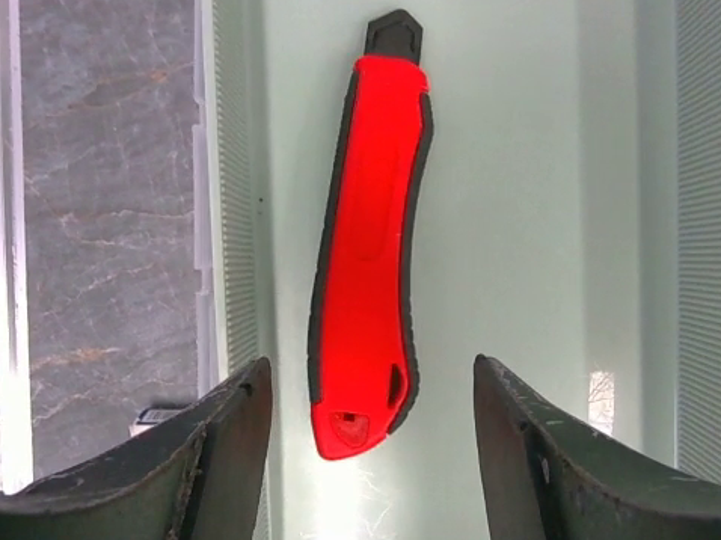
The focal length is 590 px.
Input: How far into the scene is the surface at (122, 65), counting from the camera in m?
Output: 0.43 m
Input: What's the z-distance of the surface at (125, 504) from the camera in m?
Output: 0.06 m
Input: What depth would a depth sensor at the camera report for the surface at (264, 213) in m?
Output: 0.22 m
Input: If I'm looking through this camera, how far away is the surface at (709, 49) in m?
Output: 0.19 m
